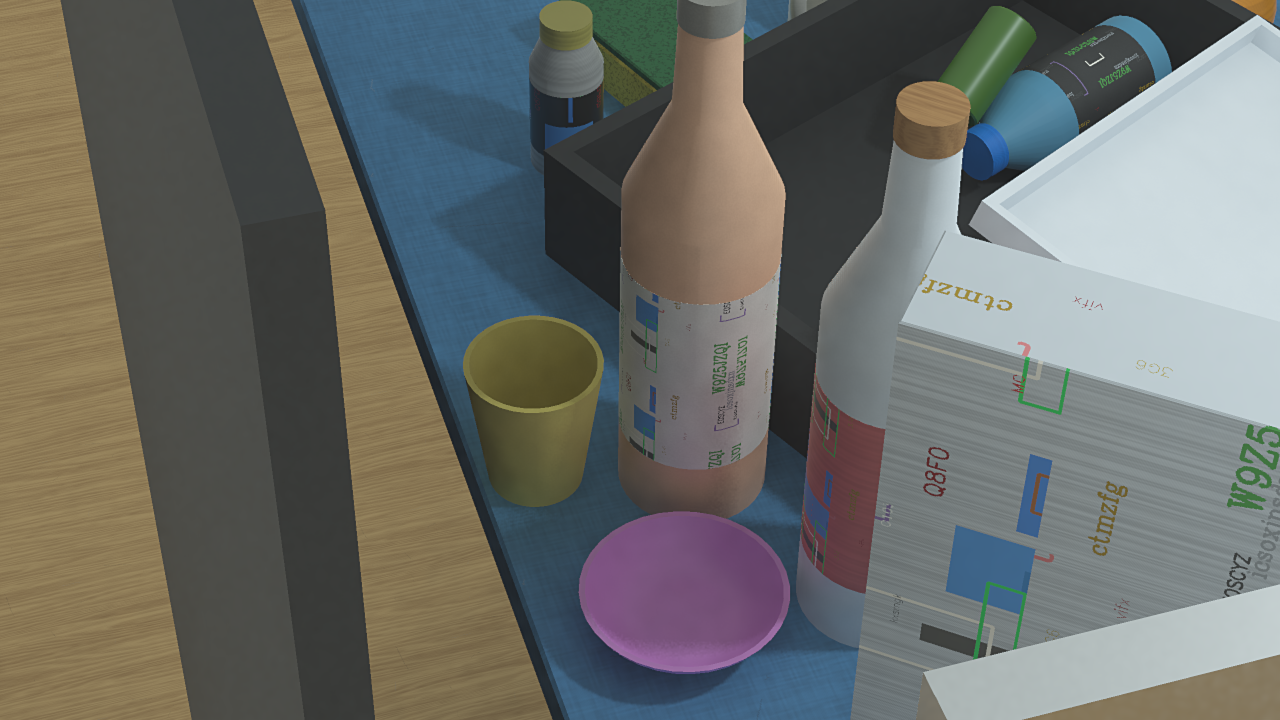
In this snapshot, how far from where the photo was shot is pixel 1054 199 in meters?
1.163

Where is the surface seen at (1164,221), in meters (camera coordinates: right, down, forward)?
(0.256, -0.068, 1.180)

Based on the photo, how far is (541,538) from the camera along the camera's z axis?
47.67 inches

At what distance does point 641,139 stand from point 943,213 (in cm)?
37.4

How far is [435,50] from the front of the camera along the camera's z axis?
4.937ft

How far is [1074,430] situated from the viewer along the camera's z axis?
0.866 meters

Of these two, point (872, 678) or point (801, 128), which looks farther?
point (801, 128)

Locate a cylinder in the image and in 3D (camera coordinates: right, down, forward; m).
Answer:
[989, 58], at (0.199, -0.172, 1.377)

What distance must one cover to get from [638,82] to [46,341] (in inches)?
53.68

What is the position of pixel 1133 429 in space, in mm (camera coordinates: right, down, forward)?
(175, 25, 854)

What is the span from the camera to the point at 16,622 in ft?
7.688

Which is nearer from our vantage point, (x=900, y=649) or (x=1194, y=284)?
(x=900, y=649)

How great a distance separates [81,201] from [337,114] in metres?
1.401

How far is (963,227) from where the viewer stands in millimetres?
1385

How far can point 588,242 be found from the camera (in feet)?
4.344

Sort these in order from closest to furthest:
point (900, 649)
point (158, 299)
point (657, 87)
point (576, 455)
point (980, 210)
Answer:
point (900, 649) < point (158, 299) < point (980, 210) < point (576, 455) < point (657, 87)

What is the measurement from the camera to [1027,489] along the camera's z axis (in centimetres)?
89.4

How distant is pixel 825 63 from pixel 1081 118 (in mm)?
155
